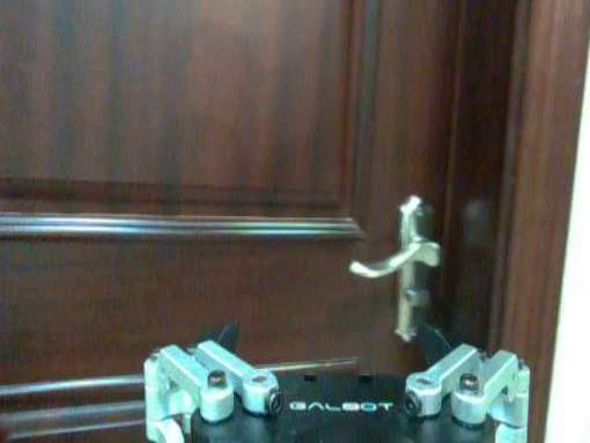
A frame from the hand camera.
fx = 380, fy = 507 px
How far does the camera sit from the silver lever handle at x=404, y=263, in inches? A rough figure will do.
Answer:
Looks like 18 inches.
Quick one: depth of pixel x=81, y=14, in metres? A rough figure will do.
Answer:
0.38 metres, roughly.
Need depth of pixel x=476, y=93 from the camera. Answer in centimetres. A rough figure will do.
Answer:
Pixel x=476, y=93 sits about 44 centimetres away.
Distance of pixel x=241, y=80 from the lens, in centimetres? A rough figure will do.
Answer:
About 42 centimetres from the camera.
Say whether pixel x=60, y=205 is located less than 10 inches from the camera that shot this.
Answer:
no
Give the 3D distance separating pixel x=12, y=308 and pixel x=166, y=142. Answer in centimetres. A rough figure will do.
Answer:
Close to 20 centimetres.
